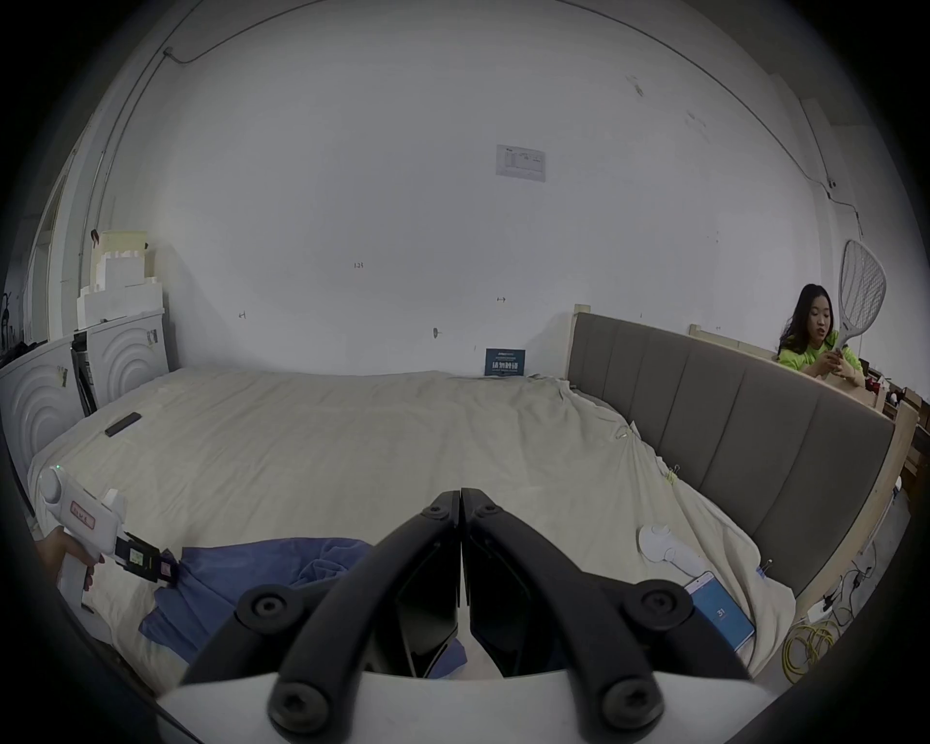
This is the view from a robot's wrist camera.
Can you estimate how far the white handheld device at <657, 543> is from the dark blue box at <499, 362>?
38.6 inches.

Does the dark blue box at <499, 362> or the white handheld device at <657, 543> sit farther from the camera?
The dark blue box.

